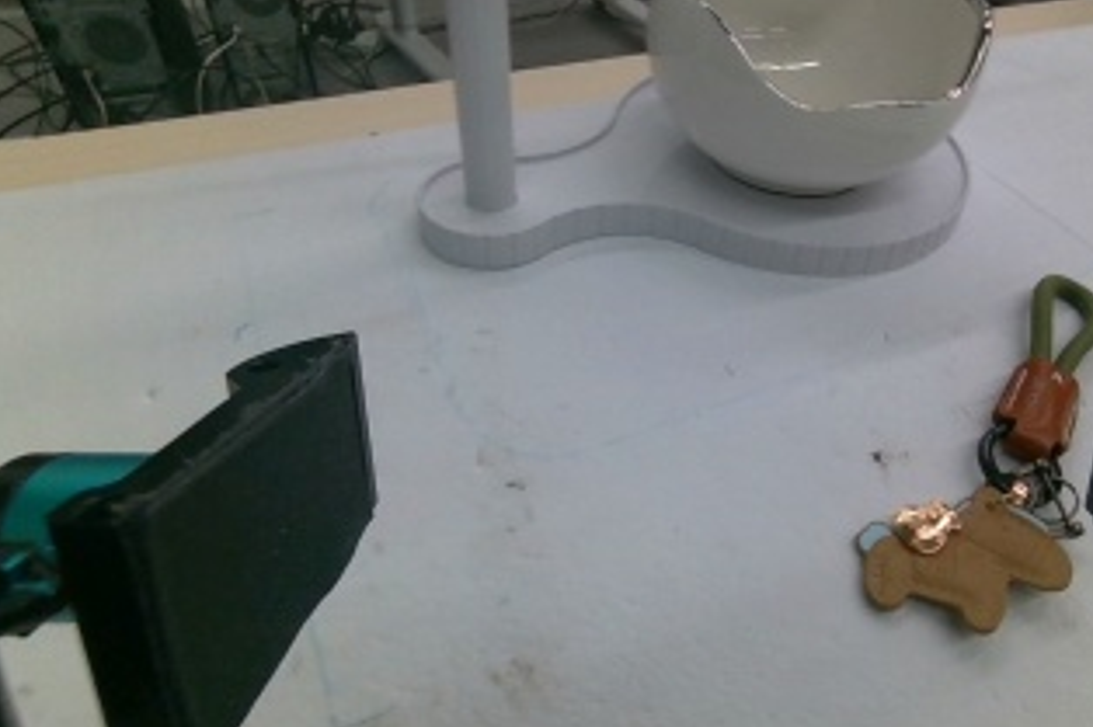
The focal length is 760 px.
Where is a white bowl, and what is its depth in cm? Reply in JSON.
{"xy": [819, 19], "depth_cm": 34.9}
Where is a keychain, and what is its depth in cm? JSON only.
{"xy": [945, 554], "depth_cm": 21.2}
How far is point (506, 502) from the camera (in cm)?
21.9
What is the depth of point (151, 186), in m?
0.313
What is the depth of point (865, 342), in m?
0.279
